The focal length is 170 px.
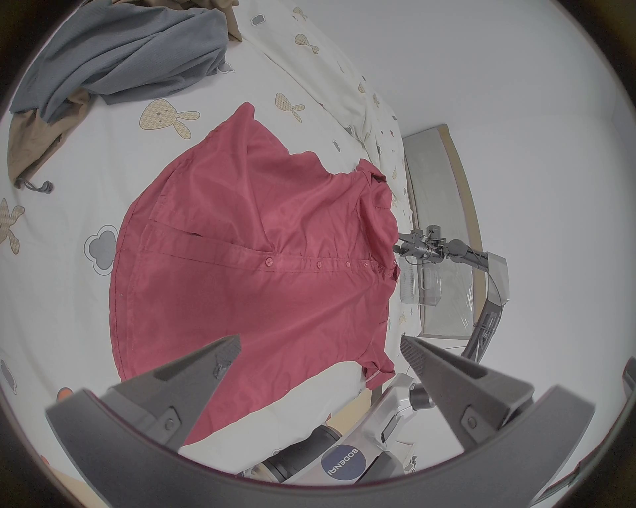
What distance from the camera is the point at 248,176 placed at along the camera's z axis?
0.189m

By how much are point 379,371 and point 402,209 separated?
819 mm

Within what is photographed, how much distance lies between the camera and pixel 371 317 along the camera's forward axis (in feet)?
1.412

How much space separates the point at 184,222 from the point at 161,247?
0.121 feet

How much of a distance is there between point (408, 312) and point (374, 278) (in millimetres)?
462

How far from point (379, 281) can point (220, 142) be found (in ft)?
1.594

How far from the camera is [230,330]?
0.593 feet

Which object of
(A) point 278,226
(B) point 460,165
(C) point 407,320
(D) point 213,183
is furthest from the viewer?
(B) point 460,165

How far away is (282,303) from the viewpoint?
0.243 metres

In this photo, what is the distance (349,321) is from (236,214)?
12.33 inches

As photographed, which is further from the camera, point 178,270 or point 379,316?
point 379,316

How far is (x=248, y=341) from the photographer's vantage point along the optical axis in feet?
0.610

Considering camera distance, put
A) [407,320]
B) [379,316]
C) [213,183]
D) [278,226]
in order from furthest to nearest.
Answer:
1. [407,320]
2. [379,316]
3. [278,226]
4. [213,183]

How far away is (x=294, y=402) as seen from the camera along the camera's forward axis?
0.785ft

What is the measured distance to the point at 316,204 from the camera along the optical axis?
0.301 metres

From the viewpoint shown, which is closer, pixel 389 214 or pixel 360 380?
pixel 360 380

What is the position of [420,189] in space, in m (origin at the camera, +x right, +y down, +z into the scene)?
(0.707, -0.450, 1.045)

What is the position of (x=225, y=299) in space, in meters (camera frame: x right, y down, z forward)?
(-0.111, 0.054, 0.187)

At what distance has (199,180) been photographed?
0.166 m

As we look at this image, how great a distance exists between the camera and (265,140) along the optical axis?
0.759 feet

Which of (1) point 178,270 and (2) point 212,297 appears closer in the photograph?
(1) point 178,270

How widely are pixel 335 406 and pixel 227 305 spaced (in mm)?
358

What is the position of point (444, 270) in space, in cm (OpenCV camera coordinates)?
(76.6, 9.6, 89.7)
